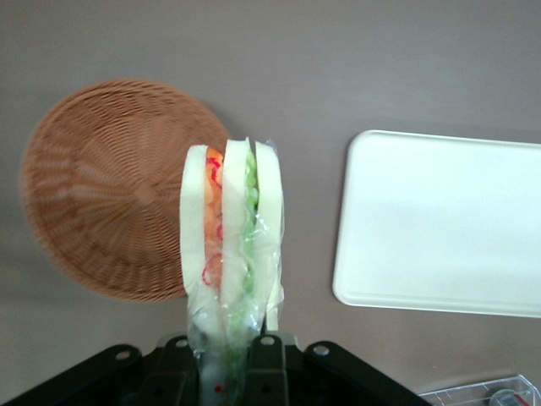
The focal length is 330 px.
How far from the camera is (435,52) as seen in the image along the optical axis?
17.69 inches

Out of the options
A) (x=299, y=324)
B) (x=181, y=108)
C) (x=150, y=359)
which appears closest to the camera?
(x=150, y=359)

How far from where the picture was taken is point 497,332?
0.527 m

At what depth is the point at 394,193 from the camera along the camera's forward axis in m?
0.481

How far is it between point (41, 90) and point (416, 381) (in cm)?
72.4

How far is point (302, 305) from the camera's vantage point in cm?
51.6

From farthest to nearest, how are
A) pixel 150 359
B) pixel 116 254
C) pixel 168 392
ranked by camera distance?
pixel 116 254 > pixel 150 359 > pixel 168 392

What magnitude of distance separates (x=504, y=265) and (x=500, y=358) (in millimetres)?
162

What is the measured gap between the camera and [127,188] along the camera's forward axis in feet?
1.531

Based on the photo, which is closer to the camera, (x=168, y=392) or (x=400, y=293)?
(x=168, y=392)

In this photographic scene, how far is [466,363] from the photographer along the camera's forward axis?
1.762 feet

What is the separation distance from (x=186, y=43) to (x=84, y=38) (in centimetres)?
13.8

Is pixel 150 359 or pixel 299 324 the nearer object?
pixel 150 359

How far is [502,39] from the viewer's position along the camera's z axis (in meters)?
0.447

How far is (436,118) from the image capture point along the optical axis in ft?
1.526

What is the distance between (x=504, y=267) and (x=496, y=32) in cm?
34.2

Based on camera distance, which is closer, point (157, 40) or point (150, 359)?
point (150, 359)

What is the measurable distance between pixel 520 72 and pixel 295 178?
0.345 meters

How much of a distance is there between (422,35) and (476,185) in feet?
0.744

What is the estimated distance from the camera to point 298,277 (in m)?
0.507

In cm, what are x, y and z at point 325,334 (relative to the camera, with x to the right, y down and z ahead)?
(8.5, 20.4, 52.5)

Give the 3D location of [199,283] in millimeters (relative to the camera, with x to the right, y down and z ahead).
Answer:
(-30, 31, 134)

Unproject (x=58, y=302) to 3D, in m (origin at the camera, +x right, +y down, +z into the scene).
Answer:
(-0.335, 0.149, 0.509)
